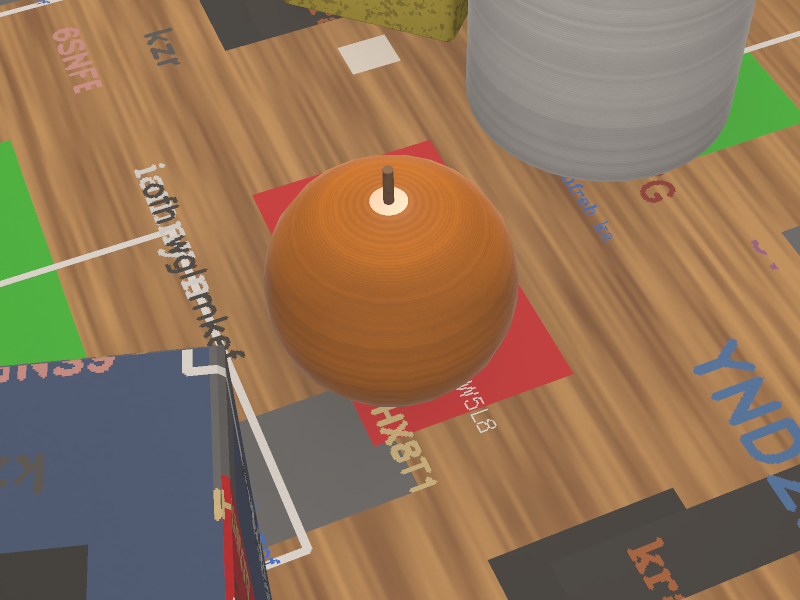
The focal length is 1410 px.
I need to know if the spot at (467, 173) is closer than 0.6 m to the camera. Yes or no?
Yes.
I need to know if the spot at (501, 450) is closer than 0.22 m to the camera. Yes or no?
No.
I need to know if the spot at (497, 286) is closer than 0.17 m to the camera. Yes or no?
No.
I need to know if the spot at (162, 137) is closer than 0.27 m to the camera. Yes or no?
No.
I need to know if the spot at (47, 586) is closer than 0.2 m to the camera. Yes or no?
Yes.
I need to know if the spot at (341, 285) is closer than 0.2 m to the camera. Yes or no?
No.
